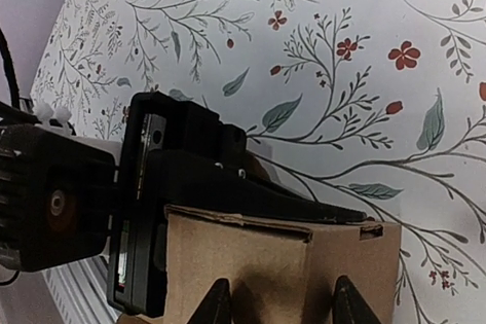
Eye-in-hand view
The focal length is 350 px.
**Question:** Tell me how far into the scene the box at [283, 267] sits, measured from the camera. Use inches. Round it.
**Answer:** approximately 3 in

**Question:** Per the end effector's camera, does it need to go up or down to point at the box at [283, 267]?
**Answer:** up

